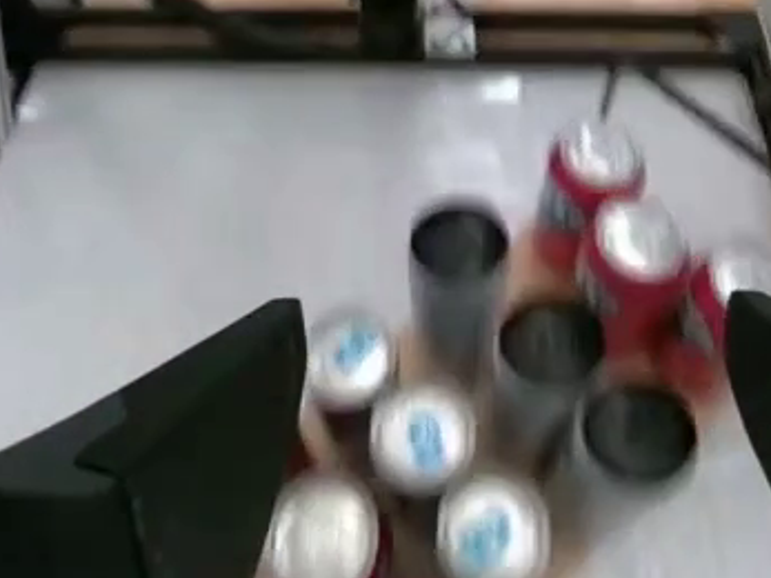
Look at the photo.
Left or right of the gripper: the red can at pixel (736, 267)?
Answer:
right
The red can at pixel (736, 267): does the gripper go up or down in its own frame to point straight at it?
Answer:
down
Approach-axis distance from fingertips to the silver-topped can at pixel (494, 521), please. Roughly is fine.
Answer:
7 inches
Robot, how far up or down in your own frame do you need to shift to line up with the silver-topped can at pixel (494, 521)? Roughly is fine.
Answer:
8 inches down
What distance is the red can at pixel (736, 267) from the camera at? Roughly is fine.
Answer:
17 inches
